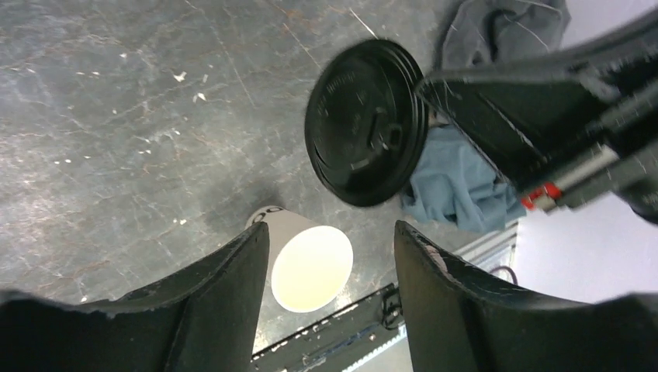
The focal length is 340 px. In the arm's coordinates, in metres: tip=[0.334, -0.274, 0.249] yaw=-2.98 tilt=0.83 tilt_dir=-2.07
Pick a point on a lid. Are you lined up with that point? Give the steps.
Lid: pixel (365, 125)
Spot straight below the gripper: (202, 156)
Error right in the image ≈ 0.047 m
Error up in the image ≈ 0.042 m
Image right, in the arm's axes = (cos(yaw), sin(yaw)) = (cos(-2.98), sin(-2.98)) = (-0.987, -0.161)
Image up, in the arm's axes = (-sin(yaw), cos(yaw)) = (0.161, -0.987)
Move = error right × image right + error up × image up = 0.047 × (-0.987, -0.161) + 0.042 × (0.161, -0.987) = (-0.040, -0.049) m
Goal = tip + move = (0.334, -0.274) + (-0.040, -0.049) = (0.294, -0.323) m
Length of the move = √((-0.040)² + (-0.049)²) = 0.063 m
Lined up (within 0.02 m)? 0.063 ≥ 0.02, so no
